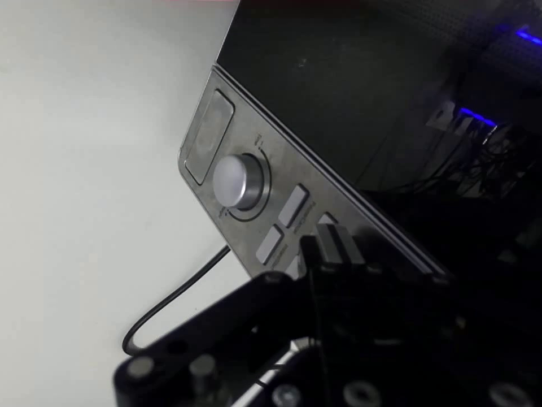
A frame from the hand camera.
The round knob at x=237, y=181 is how far from the camera? Answer in centimetres. A rough figure will do.
Answer:
approx. 21 cm
Pixel x=506, y=383 vs pixel x=529, y=55, which is nearer the lens?
Answer:
pixel x=506, y=383
the depth at pixel x=118, y=198? Answer in centimetres. A rough figure will do.
Answer:
approx. 29 cm
Which of pixel x=318, y=142 and pixel x=118, y=187 is at the front, depth-wise?
Answer:
pixel x=318, y=142
distance camera pixel x=197, y=147
Answer in centimetres. A rough figure will do.
Answer:
approx. 26 cm
Please report the distance between the lens and pixel x=215, y=104. Answer in centimetres. A rough figure will do.
Answer:
approx. 24 cm
